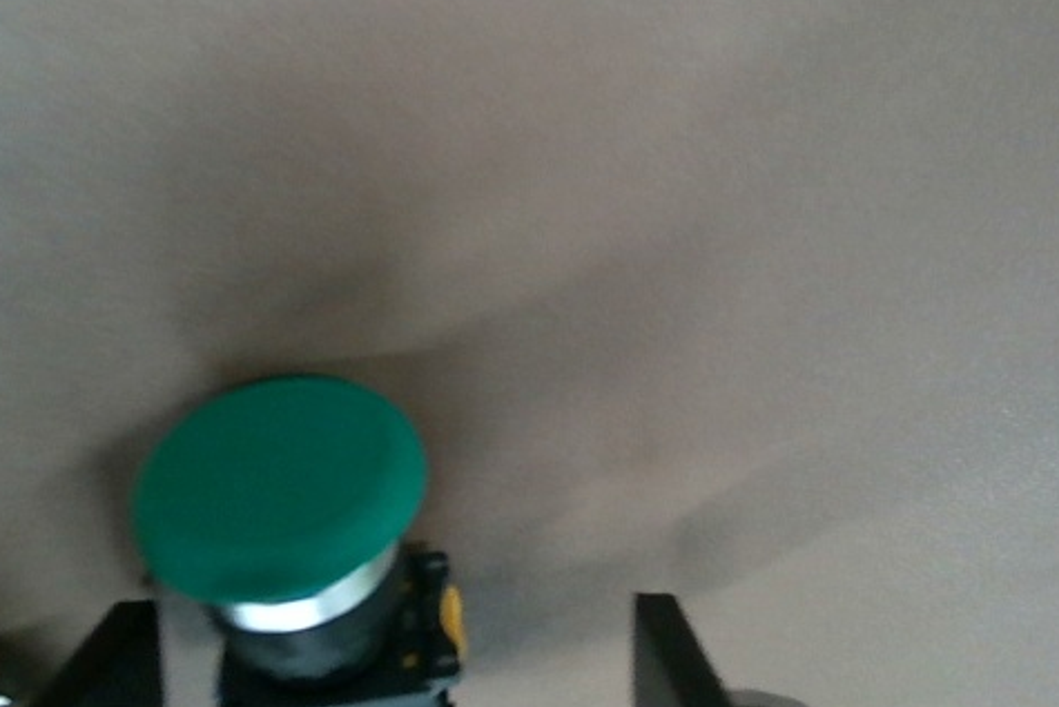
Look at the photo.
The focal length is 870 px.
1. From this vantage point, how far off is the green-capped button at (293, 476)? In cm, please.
Depth: 11.4 cm.
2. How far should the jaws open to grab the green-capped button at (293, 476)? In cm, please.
Probably around 3.8 cm.
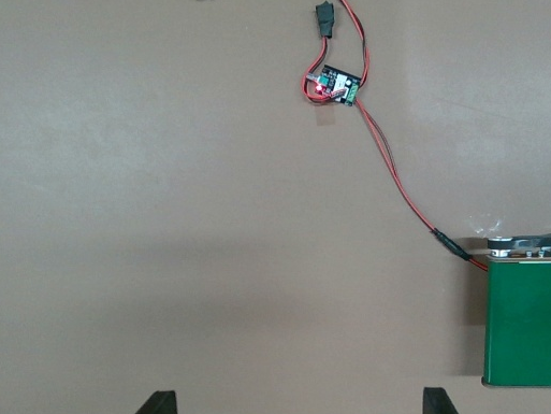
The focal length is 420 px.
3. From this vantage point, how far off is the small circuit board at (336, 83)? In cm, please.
Depth: 50.6 cm.
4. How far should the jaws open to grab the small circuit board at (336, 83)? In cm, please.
Probably around 3.3 cm.
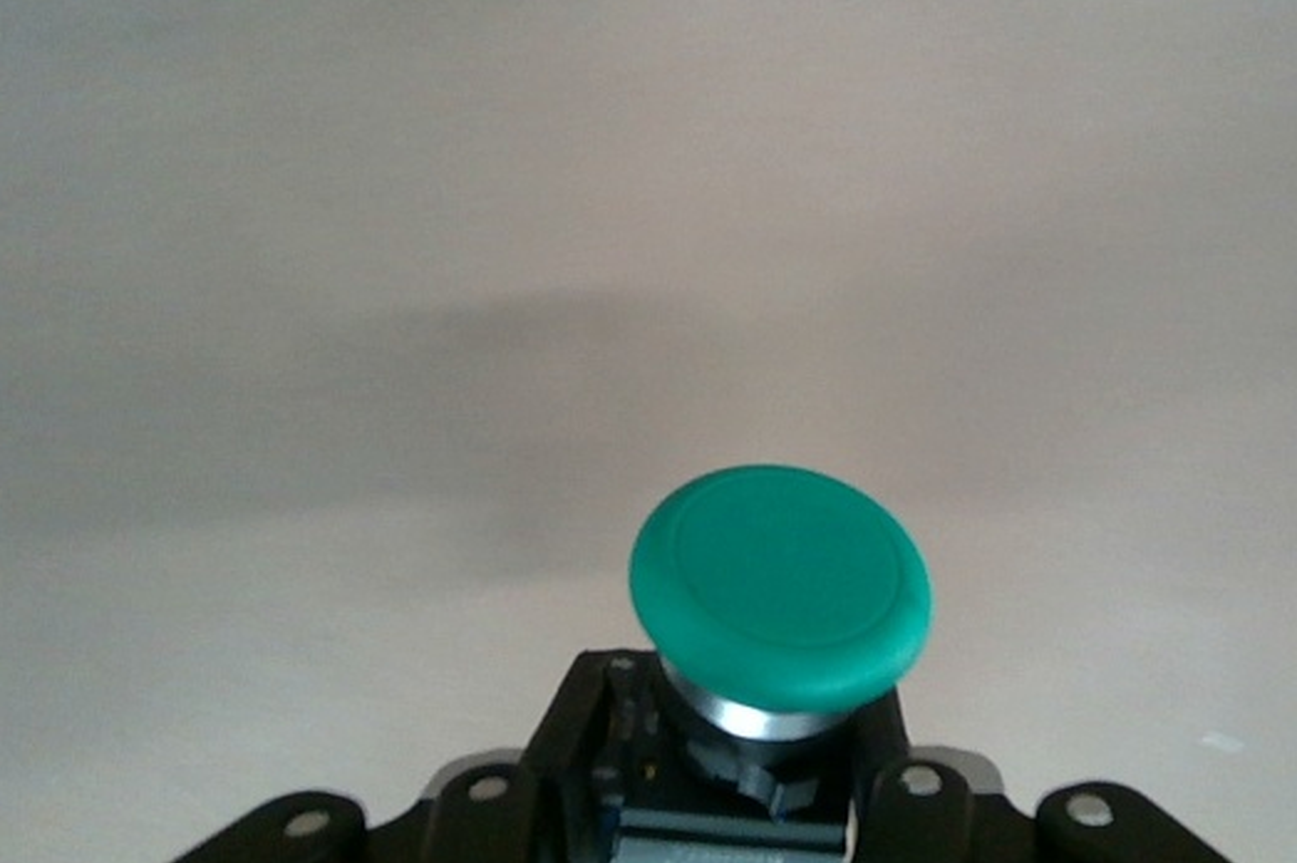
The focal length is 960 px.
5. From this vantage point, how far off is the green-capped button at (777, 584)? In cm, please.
Depth: 12.6 cm.
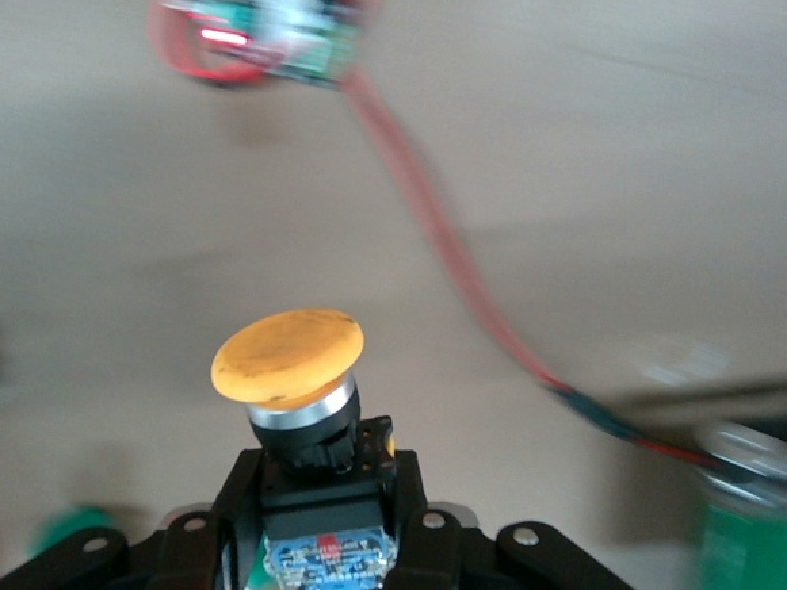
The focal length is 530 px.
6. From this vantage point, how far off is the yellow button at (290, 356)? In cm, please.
Depth: 12.9 cm.
